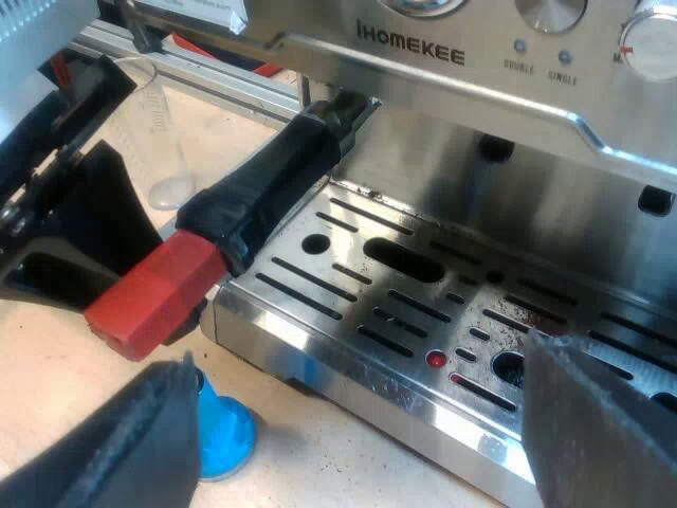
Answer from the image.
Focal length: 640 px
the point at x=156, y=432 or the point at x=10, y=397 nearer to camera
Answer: The point at x=156, y=432.
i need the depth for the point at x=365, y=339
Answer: 372 millimetres.
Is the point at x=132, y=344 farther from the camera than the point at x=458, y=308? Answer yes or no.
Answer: No.
